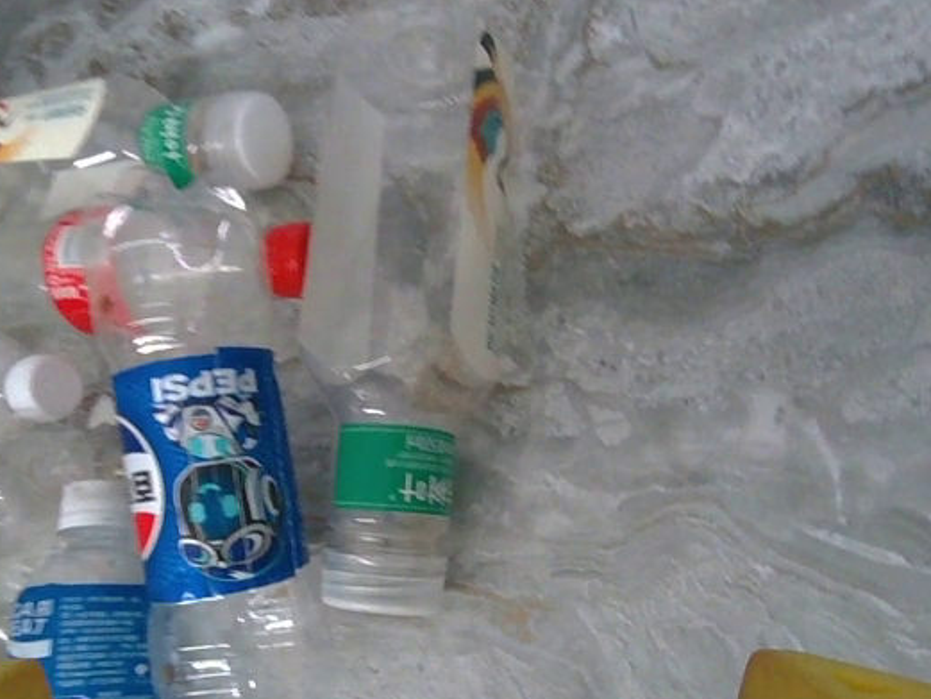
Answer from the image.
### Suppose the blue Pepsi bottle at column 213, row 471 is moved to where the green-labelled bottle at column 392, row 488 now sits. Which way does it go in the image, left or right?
right

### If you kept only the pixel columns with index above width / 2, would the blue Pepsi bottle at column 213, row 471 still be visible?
no

